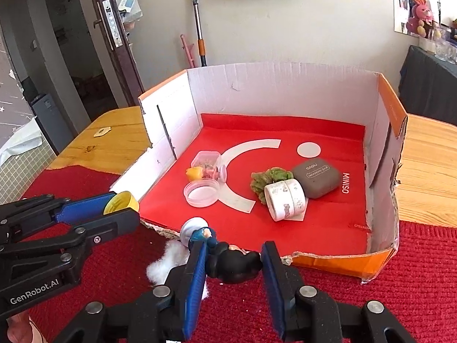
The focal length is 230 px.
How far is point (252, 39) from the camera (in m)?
1.059
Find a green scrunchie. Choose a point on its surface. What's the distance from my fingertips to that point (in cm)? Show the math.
Where the fingertips would meet: at (234, 252), depth ≈ 12.9 cm
Green scrunchie: at (266, 178), depth ≈ 23.1 cm
Ahead = object depth - fingertip depth = 23.1 - 12.9 = 10.2 cm
Right of the fingertips ≈ 3.3 cm
Down from the fingertips ≈ -4.8 cm
Straight-line distance = sqrt(ahead^2 + right^2 + down^2) = sqrt(10.2^2 + 3.3^2 + (-4.8)^2) = 11.7 cm
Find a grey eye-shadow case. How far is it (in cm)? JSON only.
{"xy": [315, 176], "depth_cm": 23.0}
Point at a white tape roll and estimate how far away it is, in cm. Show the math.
Position in the image: (286, 196)
Opposite edges: (282, 180), (290, 220)
Size in pixels = sqrt((290 - 282)^2 + (220 - 180)^2) = 41 px
True size ≈ 3.8 cm
Distance = focal length * true size / size in pixels = 230 * 3.8 / 41 = 21.3 cm
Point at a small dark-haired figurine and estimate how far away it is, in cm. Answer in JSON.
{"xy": [234, 264], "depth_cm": 10.9}
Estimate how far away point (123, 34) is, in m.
0.715
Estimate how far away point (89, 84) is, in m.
3.058
